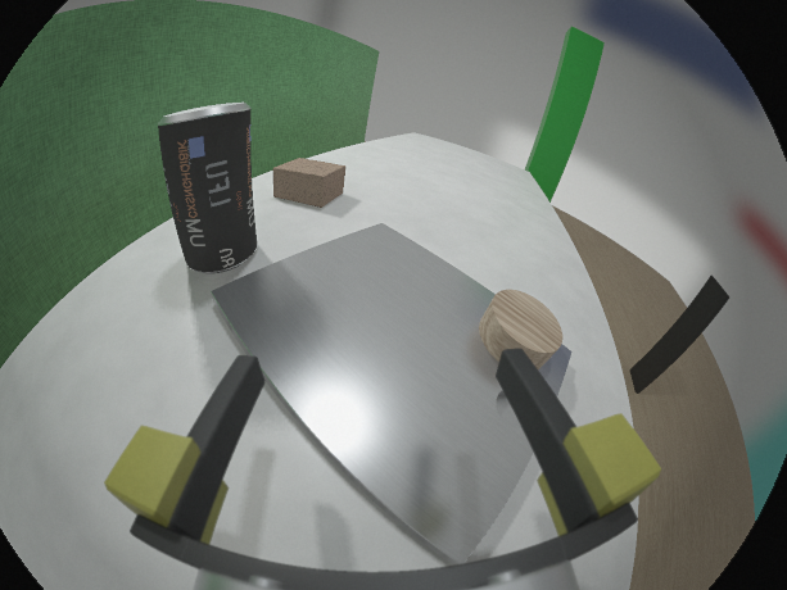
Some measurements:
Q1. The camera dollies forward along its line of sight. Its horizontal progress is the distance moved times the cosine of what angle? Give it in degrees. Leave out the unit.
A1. 41

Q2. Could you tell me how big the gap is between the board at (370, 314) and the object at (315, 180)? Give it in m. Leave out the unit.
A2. 0.08

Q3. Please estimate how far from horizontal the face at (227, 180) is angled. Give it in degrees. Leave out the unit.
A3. 90

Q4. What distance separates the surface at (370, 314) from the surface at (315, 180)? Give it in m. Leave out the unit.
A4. 0.18

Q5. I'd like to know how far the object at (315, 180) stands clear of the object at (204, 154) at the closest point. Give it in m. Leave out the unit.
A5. 0.09

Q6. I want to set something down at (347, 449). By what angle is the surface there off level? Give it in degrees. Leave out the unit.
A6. 0

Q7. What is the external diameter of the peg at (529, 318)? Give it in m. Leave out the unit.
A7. 0.05

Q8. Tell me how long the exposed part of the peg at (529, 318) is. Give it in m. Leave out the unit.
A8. 0.02

